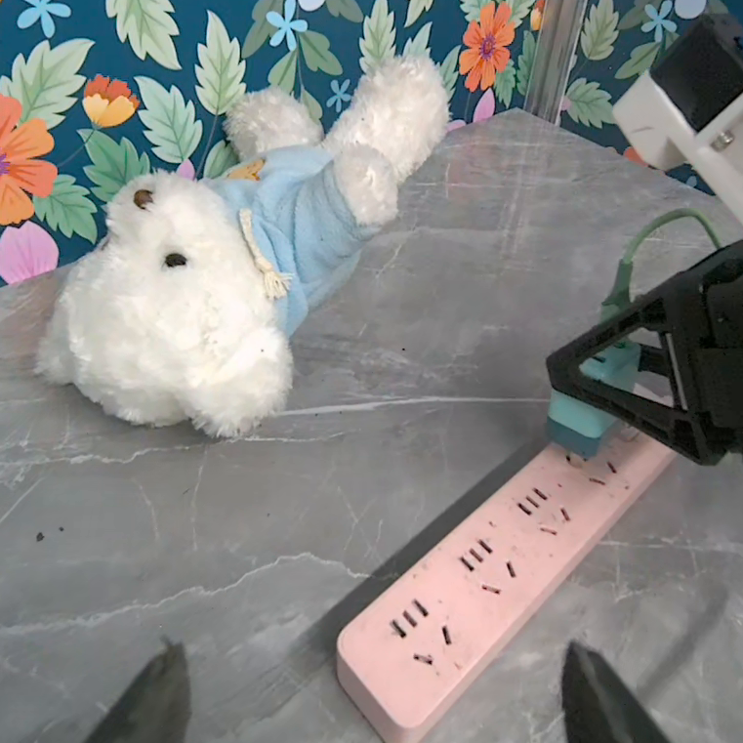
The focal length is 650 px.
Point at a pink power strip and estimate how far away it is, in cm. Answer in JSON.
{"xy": [440, 624], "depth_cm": 26.8}
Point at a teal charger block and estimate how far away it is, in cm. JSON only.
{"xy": [584, 425], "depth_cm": 30.8}
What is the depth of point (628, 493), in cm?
32.5
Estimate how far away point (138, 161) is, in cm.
49.8
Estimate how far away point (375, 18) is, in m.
0.584
